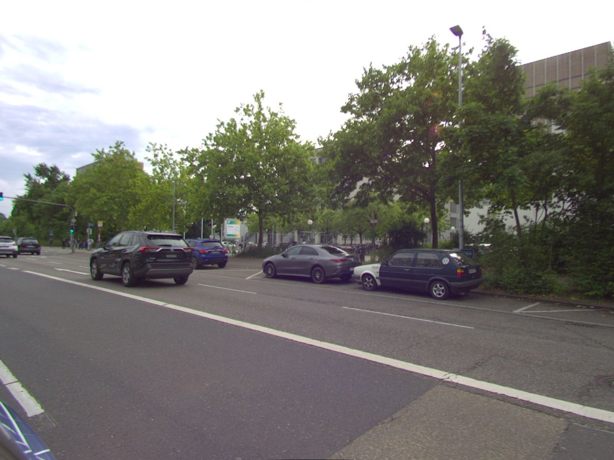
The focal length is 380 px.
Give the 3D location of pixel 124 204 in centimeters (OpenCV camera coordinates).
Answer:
(-2393, -319, 5072)

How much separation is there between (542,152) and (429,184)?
9.98 metres

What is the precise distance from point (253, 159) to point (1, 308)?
1853cm

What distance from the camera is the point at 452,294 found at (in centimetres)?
1045

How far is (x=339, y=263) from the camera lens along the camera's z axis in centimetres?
1386

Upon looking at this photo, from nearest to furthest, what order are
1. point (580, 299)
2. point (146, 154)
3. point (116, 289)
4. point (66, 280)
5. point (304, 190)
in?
point (580, 299) < point (116, 289) < point (66, 280) < point (304, 190) < point (146, 154)

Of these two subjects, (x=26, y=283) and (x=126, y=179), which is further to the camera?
(x=126, y=179)

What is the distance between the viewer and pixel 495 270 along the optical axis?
40.1 ft

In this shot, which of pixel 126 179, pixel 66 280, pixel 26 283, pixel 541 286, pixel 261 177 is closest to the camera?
pixel 541 286

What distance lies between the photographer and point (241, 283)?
52.0ft

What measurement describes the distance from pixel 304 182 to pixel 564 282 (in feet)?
67.9

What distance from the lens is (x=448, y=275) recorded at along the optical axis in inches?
409

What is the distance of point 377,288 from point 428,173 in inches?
296

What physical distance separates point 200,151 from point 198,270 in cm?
2093

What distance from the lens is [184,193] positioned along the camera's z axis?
1462 inches

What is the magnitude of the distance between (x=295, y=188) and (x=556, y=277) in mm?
20357

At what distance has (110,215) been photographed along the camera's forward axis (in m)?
44.0

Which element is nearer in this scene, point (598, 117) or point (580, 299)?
point (598, 117)

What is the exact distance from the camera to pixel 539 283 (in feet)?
35.5

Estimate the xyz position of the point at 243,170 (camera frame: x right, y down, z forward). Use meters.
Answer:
(-4.36, -3.94, 26.23)

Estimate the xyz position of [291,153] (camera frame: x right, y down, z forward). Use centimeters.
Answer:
(-107, -534, 2753)

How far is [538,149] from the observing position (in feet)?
40.3

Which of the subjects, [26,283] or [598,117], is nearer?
[598,117]
